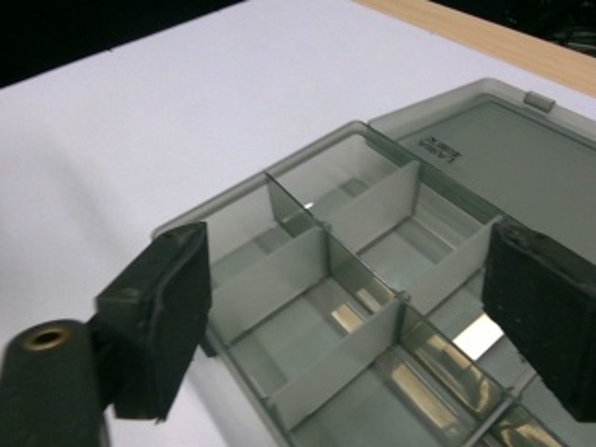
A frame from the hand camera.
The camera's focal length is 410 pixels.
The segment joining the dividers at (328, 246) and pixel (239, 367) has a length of 6.8 centimetres.
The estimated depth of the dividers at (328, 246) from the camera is 18.6 centimetres.
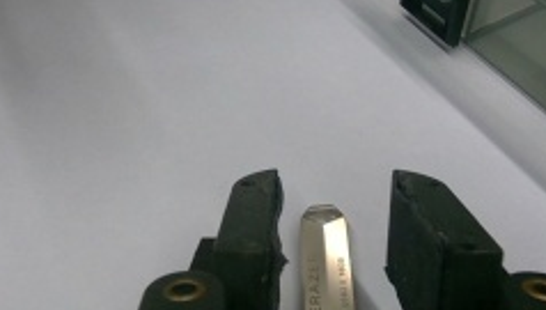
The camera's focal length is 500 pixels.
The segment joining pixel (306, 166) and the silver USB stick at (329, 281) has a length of 3.7 centimetres.
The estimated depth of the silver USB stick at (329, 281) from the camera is 11.7 centimetres.
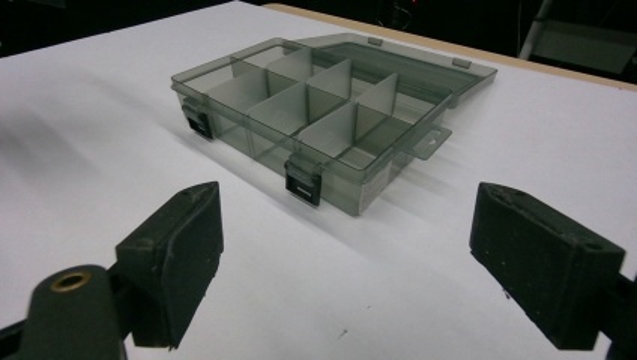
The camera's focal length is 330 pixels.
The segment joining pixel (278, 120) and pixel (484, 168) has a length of 16.2 centimetres.
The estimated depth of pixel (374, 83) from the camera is 29.9 centimetres.
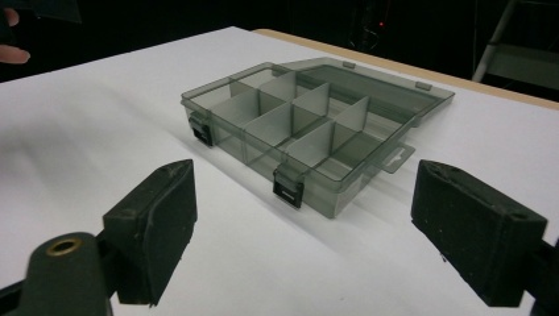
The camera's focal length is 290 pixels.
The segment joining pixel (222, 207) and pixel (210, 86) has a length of 15.2 centimetres.
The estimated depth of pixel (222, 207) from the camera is 22.9 centimetres.
